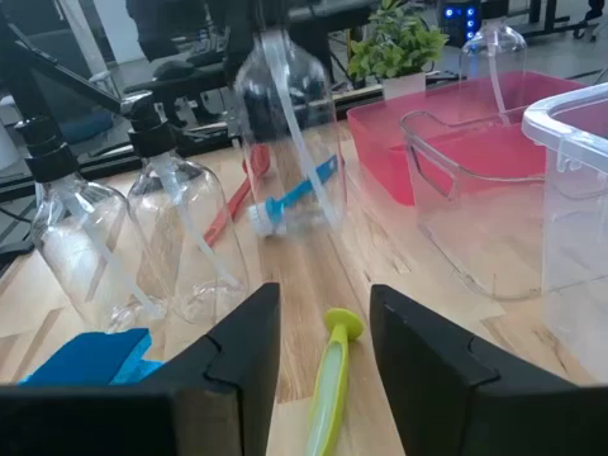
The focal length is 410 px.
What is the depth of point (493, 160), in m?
0.457
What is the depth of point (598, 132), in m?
0.238
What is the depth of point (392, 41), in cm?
69.5
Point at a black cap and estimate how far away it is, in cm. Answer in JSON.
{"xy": [51, 162], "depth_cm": 28.1}
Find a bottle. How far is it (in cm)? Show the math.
Pixel: (85, 207)
Edges: (36, 246), (126, 204)
Apparent size = √((126 - 36)² + (246 - 204)²) = 99 px
True size ≈ 7.0 cm
Depth = focal length · true size / apparent size = 410 · 7.0 / 99 = 29.0 cm
